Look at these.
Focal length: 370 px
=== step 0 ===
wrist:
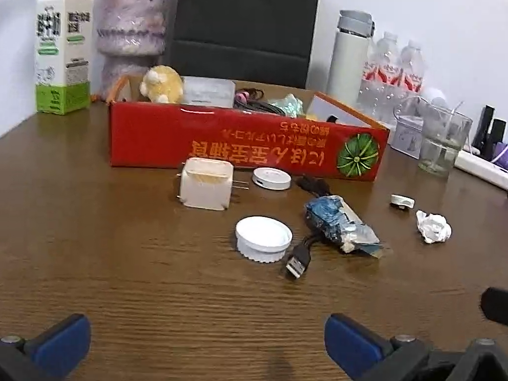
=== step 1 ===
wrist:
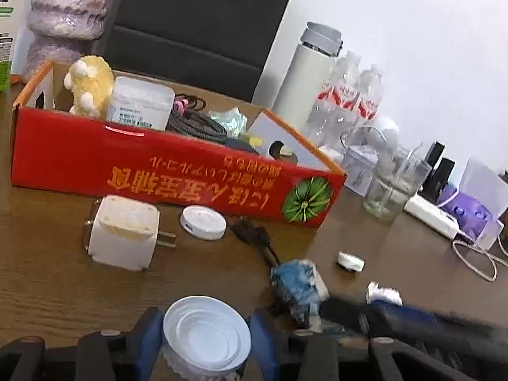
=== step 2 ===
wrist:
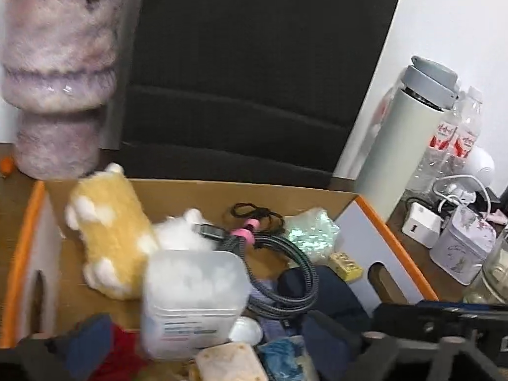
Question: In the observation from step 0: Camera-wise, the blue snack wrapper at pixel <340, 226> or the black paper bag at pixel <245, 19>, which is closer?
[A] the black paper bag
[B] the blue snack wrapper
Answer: [B]

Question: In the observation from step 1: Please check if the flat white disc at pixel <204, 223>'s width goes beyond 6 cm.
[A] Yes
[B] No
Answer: [B]

